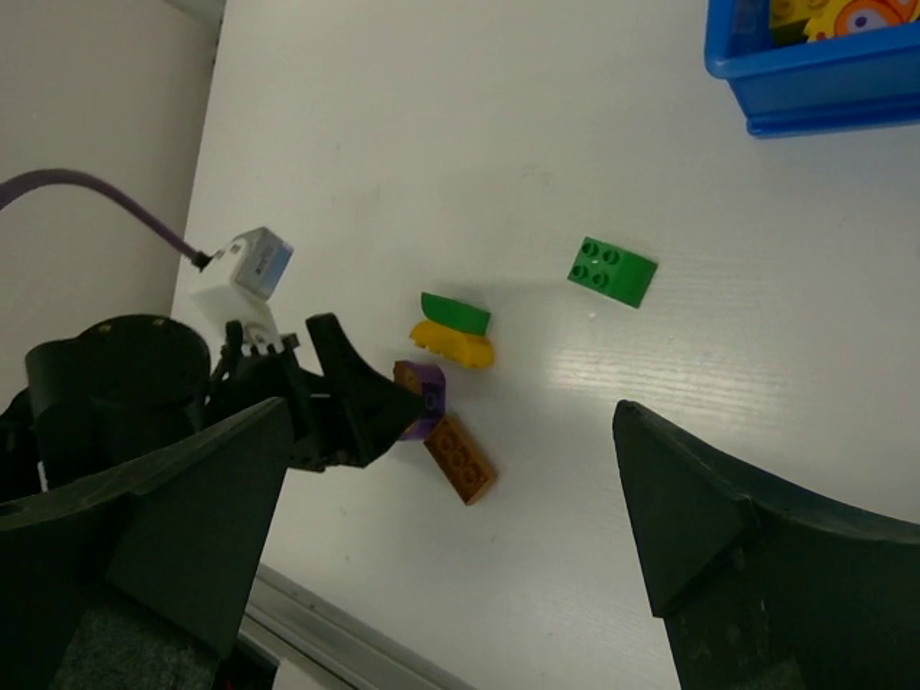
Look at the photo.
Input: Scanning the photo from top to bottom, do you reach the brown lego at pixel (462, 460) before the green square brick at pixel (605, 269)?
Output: no
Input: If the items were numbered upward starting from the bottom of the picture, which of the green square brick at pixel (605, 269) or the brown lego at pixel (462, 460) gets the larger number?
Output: the green square brick
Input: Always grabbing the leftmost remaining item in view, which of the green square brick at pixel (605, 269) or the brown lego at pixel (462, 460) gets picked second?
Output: the green square brick
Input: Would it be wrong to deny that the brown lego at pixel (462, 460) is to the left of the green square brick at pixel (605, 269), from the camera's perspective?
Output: yes
